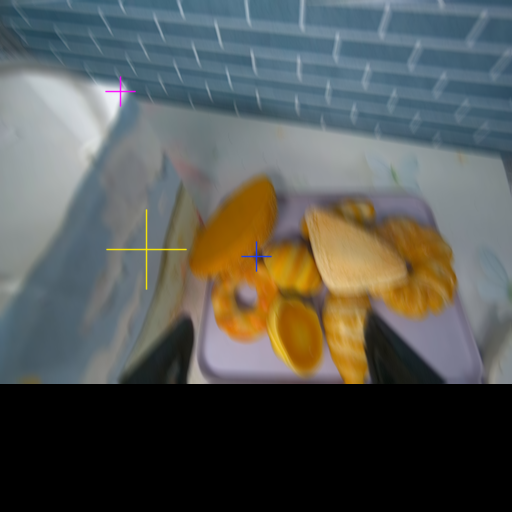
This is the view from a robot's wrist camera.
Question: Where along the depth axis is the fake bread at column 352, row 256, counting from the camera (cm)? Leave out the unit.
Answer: 28.3

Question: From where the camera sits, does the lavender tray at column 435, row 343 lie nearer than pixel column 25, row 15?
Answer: Yep.

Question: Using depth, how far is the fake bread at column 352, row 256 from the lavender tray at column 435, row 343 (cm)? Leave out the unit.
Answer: 16.9

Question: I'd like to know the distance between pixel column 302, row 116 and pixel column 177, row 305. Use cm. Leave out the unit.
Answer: 43.3

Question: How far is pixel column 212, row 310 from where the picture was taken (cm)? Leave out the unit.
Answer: 33.3

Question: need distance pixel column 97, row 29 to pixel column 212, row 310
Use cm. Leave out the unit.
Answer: 59.3

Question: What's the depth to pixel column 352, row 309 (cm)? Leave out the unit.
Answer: 27.0

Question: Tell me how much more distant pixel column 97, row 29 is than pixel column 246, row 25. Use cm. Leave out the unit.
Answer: 12.2

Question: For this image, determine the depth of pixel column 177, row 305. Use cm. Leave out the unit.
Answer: 31.4

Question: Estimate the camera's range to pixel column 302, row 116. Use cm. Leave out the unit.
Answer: 50.8

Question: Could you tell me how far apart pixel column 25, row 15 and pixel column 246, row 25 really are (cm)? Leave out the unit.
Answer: 52.6

